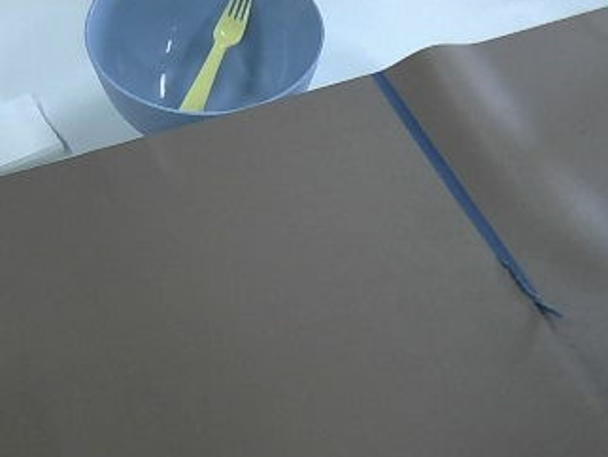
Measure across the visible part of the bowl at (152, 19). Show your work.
True size: about 19.1 cm
Opposite edges: (93, 63), (311, 3)
Size in the image = sqrt((311 - 93)^2 + (63 - 3)^2) = 226 px
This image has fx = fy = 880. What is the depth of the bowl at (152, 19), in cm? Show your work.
Depth = focal length * true size / size in the image = 880 * 19.1 / 226 = 74.4 cm
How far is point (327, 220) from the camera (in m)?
0.609
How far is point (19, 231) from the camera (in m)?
0.591
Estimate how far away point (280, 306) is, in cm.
56.9
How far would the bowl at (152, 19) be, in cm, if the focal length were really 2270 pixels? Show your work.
Depth = focal length * true size / size in the image = 2270 * 19.1 / 226 = 191.8 cm
